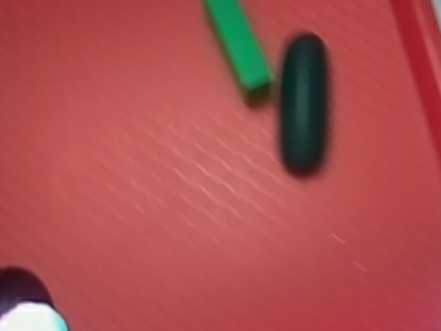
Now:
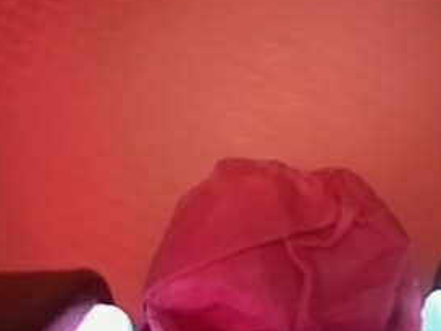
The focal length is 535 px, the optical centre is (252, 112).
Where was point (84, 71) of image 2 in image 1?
out of view
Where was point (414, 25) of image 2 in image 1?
[179, 77]
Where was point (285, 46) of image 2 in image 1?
[75, 78]
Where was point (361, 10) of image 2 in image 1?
[140, 60]
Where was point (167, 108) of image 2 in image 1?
out of view
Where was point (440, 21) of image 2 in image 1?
[200, 78]
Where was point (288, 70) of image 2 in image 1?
[73, 98]
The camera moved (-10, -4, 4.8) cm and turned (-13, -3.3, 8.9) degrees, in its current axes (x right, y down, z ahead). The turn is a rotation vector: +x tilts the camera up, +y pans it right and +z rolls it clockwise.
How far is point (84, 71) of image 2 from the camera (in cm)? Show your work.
Match in image 1: out of view, so can't triangulate
Depth ≈ 24.4 cm
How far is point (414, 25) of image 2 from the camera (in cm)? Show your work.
Match in image 1: (179, 77)
Lens distortion: small
With the camera's turn undone = (179, 77) rotated by (13, 3.3, -8.9) degrees = (194, -38)
Disparity in x = 194 - 414 = -220 px
Pixels from centre = 194 - 252 = -58 px
Depth = (focal length × move right - pixels from centre × move ahead) / disparity = (535 × (-10) - (-58) × 4.8) / (-220) = (-5350 - (-278.4)) / (-220) = -5071.6 / (-220) = 23.1 cm
